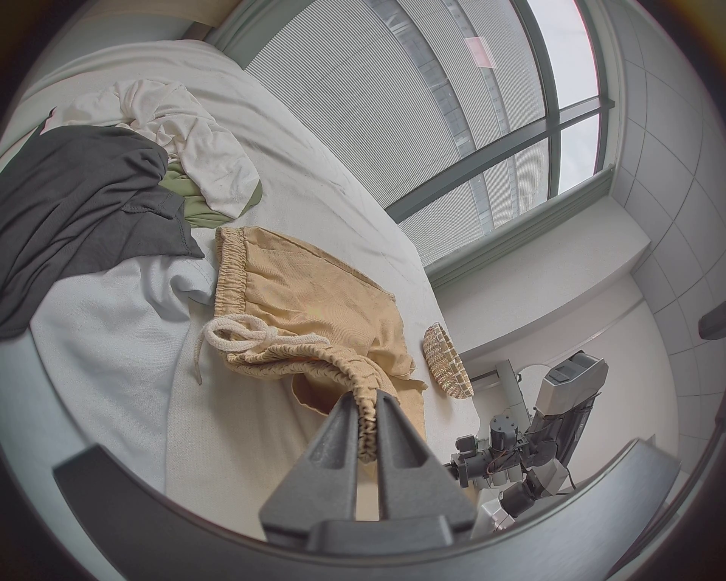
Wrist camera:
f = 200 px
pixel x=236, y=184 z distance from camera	236 millimetres.
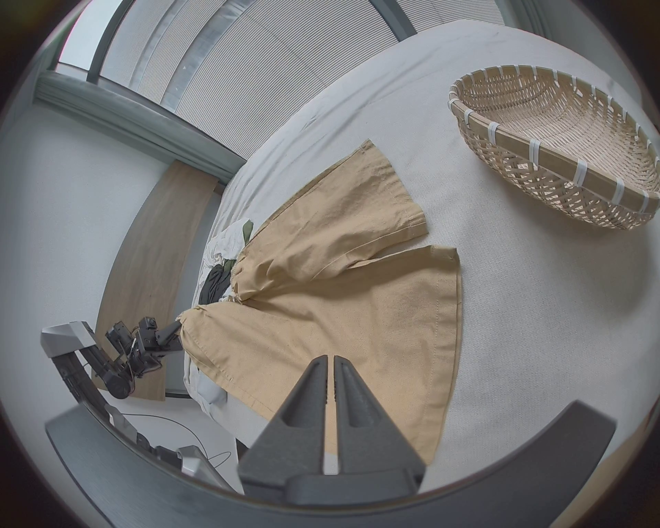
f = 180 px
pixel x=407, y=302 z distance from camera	182 millimetres.
